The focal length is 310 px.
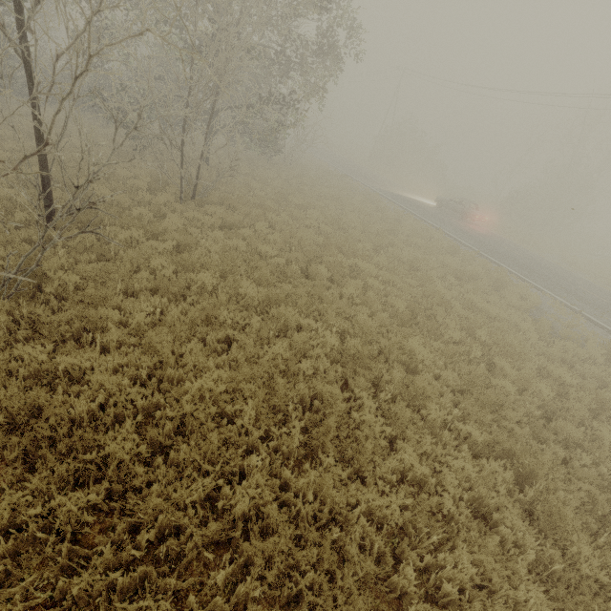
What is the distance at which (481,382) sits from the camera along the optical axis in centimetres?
680

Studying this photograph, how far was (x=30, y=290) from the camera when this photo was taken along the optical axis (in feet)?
18.0

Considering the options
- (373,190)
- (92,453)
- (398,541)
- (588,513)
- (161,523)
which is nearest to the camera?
(161,523)

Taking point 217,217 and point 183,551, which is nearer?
point 183,551

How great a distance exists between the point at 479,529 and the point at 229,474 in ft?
12.1

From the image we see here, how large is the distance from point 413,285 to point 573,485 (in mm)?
6876

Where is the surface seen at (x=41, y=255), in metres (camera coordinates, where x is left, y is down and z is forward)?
(4.22, -0.80, 4.88)

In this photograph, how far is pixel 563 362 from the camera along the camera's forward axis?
941cm

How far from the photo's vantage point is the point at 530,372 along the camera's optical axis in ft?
23.6

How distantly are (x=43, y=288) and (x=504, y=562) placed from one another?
862 cm

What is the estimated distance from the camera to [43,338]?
5.13 meters

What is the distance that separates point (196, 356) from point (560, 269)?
73.7 ft

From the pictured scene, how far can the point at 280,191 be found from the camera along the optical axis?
15.4 meters

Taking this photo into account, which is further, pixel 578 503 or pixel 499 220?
pixel 499 220

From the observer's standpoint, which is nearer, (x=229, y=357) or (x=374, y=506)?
(x=374, y=506)

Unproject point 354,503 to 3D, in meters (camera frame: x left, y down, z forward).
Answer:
(-0.66, 2.64, 4.08)

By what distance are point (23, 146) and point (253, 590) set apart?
6510mm

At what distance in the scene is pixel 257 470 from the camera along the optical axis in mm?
4262

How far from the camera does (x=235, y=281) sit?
7832mm

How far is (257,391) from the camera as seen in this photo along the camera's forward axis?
16.5ft

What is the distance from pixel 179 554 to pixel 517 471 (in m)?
5.34

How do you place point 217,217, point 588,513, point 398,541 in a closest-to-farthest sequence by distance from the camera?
point 398,541
point 588,513
point 217,217
